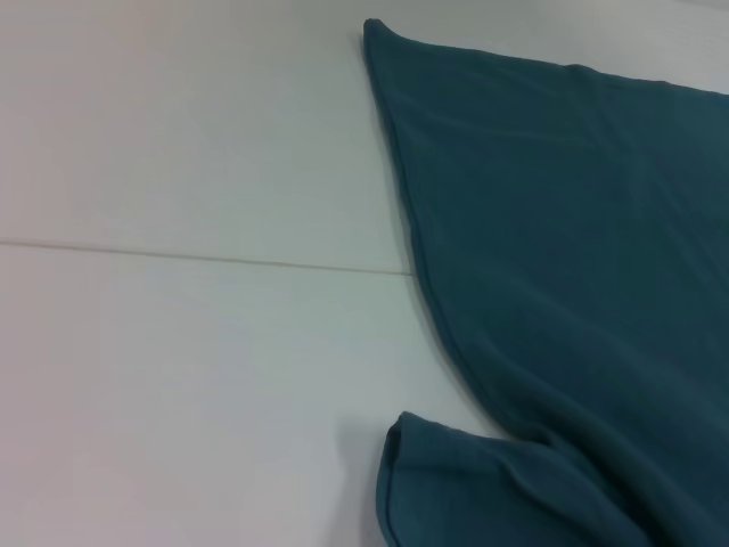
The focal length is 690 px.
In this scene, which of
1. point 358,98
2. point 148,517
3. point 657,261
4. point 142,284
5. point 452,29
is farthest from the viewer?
point 452,29

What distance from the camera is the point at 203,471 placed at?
0.226 m

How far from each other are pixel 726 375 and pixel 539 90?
11.29 inches

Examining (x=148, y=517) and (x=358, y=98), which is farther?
(x=358, y=98)

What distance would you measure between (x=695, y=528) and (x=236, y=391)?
6.42 inches

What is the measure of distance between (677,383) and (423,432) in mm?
131

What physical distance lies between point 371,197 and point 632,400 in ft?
0.543

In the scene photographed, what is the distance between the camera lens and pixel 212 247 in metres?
0.312

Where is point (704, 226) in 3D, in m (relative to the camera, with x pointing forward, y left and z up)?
(0.421, -0.208, 0.031)

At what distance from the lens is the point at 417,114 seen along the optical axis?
0.455 meters

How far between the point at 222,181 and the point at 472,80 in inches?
9.72

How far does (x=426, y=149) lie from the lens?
1.380 feet

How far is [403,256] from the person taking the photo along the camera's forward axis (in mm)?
337

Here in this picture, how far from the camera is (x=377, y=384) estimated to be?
270mm

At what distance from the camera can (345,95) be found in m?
0.463

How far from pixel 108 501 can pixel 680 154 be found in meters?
0.442

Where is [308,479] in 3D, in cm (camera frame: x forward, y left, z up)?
(23.2, 1.6, -6.7)

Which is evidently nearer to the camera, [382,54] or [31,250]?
[31,250]

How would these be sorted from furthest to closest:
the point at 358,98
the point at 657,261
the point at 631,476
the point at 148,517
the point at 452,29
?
the point at 452,29 > the point at 358,98 > the point at 657,261 > the point at 631,476 > the point at 148,517

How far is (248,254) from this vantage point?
314 mm

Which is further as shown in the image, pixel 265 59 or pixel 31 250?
pixel 265 59

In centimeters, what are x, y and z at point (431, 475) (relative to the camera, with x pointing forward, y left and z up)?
(23.4, -2.5, -6.7)

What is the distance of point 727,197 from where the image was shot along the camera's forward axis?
45.6cm
